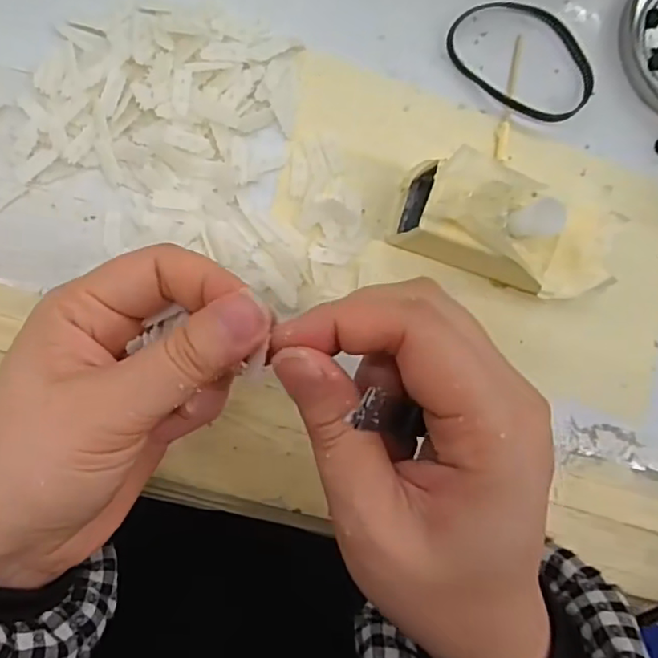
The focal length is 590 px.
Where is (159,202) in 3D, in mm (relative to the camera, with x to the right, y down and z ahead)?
(-72, -52, 239)

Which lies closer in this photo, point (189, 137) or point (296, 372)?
point (296, 372)

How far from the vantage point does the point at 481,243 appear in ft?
0.813

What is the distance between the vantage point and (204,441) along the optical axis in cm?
24.7

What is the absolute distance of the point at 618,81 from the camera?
308mm

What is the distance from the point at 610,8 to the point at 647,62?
0.031 meters

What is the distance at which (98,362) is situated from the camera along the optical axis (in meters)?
0.175

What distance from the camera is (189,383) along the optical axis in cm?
16.7

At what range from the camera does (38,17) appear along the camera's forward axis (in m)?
0.228

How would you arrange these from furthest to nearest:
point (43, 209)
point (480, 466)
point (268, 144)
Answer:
1. point (268, 144)
2. point (43, 209)
3. point (480, 466)

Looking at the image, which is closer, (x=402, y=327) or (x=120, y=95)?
(x=402, y=327)

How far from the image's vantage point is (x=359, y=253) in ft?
0.874

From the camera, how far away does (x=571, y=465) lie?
0.297 metres

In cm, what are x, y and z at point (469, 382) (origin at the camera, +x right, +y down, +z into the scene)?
(3.4, 1.4, 16.3)

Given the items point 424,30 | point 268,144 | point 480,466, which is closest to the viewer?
point 480,466

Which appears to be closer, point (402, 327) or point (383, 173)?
point (402, 327)

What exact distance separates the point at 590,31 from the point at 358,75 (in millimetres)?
115

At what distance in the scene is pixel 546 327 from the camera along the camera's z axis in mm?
295

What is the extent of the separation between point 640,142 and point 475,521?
22.0cm

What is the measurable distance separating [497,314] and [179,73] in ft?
0.571

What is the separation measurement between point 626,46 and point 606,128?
4.3 cm

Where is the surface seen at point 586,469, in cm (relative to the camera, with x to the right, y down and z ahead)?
(11.4, 6.5, 29.9)

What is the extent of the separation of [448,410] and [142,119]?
16.9 centimetres
